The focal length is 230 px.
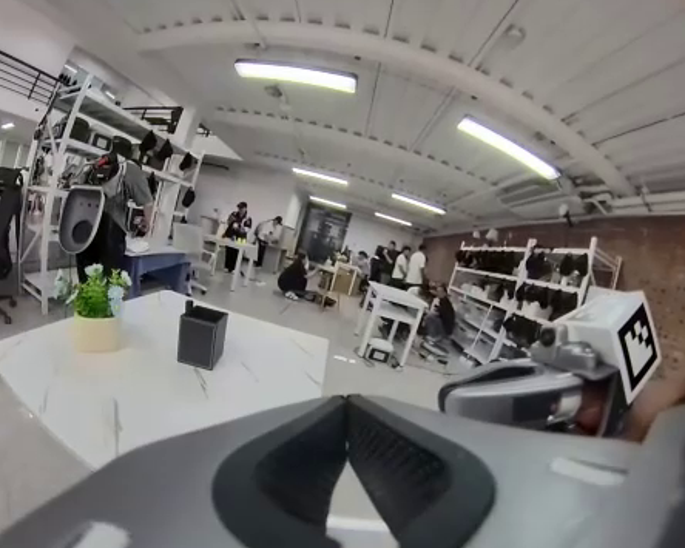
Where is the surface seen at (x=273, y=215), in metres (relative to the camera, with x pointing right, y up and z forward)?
(-1.448, 1.253, 4.746)

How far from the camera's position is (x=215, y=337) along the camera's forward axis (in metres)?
0.46

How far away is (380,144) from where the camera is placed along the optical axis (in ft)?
11.20

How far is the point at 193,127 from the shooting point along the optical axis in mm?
2923

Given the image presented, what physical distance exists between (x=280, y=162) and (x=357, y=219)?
2090 millimetres

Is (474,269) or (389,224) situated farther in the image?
(389,224)

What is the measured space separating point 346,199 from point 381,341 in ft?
10.80

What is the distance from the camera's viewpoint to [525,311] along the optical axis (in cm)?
250.7

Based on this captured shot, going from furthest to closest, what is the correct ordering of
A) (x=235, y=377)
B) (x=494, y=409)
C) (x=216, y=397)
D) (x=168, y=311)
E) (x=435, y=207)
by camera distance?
(x=435, y=207), (x=168, y=311), (x=235, y=377), (x=216, y=397), (x=494, y=409)

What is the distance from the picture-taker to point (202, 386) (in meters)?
0.40

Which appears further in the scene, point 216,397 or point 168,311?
point 168,311

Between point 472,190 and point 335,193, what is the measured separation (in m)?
2.71

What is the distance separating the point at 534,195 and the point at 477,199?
1.39 m

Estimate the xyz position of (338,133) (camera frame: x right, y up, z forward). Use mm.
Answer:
(-53, 2222, 3375)

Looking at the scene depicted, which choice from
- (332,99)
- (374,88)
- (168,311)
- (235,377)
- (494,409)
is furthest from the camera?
(332,99)

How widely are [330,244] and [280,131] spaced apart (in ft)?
7.88

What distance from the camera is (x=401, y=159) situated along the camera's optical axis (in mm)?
3624

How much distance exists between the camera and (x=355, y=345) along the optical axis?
9.313 ft

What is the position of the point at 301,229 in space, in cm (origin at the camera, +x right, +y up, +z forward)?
(-88.0, 97.5, 494.0)

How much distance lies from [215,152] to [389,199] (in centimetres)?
414.9

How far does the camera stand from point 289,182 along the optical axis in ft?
15.50

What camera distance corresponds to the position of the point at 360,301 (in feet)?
16.79

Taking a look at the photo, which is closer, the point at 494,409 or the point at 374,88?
the point at 494,409
